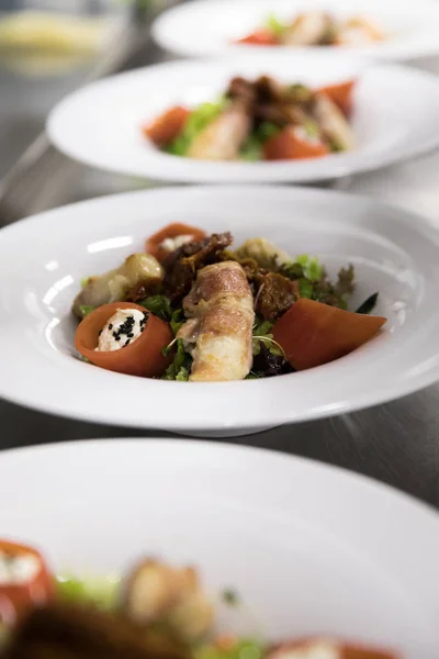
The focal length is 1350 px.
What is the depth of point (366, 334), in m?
0.745
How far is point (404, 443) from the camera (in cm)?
71.2
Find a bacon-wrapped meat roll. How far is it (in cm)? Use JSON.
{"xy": [220, 323], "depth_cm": 73.6}
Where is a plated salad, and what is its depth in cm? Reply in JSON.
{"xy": [217, 310], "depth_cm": 74.4}
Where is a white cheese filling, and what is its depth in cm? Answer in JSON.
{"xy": [121, 330], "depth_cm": 75.2}
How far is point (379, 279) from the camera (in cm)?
82.3
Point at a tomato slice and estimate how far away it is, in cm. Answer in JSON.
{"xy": [322, 333], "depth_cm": 74.6}
